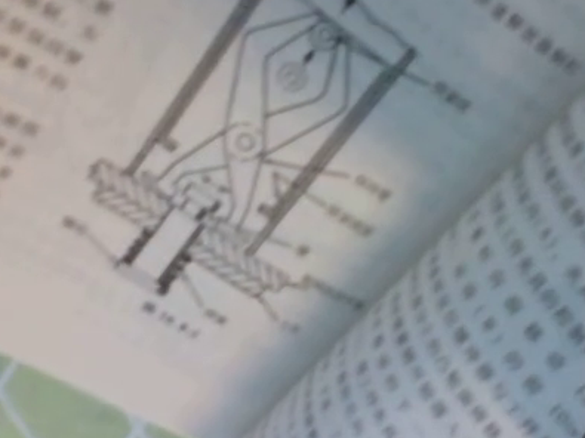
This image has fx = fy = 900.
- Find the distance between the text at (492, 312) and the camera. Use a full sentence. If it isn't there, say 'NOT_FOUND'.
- The text at (492, 312) has a depth from the camera of 15.1 cm.
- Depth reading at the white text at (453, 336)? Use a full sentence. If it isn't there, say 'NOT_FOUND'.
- NOT_FOUND
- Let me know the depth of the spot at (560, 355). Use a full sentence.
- The spot at (560, 355) has a depth from the camera of 14.2 cm.
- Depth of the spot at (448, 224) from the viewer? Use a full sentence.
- The spot at (448, 224) lies at roughly 17.1 cm from the camera.
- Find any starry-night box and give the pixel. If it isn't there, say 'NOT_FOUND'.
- NOT_FOUND
